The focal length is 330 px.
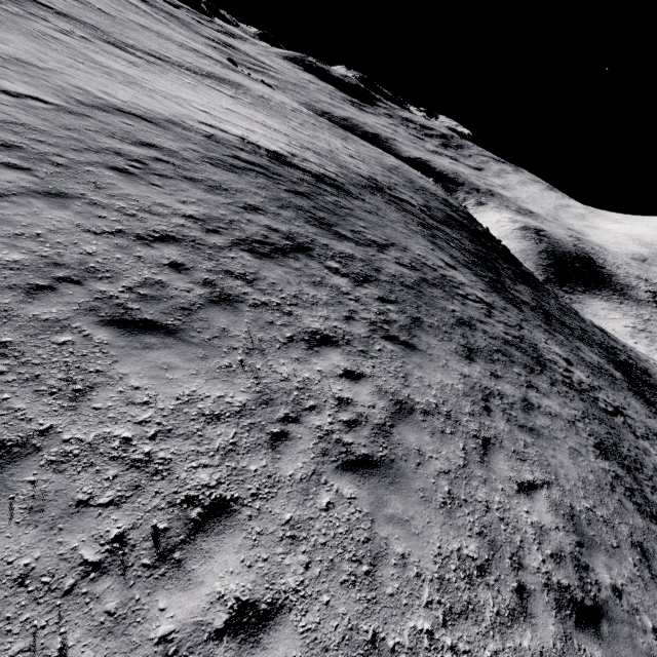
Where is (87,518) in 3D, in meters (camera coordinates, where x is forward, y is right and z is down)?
(3.14, -2.30, 1.82)

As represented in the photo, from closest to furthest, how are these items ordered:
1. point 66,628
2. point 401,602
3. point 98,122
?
point 66,628 → point 401,602 → point 98,122

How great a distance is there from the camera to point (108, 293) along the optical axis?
211 inches

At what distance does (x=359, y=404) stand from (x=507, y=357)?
8.51 m

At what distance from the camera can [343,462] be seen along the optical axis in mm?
4914

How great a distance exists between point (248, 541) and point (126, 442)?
1.79 meters

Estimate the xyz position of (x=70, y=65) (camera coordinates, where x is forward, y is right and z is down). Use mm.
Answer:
(13883, -10911, -11128)

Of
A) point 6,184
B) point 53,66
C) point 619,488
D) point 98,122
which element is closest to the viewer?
point 6,184

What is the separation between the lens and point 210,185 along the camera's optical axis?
1049cm

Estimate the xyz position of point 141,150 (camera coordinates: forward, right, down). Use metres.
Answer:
(10.16, -5.80, -5.51)

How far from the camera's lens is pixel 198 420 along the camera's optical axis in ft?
14.5

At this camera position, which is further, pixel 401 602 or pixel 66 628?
pixel 401 602

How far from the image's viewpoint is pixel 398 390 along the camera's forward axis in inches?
273

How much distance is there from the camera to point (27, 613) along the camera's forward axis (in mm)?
2562

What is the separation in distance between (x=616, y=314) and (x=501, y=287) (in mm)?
74902

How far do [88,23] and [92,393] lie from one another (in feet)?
108

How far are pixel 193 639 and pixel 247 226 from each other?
28.7 feet

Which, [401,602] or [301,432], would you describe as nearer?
[401,602]

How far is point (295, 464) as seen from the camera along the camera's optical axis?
4.54 m

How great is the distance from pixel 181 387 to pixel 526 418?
8801 mm

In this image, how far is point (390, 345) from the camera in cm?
817

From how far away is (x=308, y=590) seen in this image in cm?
348

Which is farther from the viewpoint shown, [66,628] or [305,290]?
[305,290]
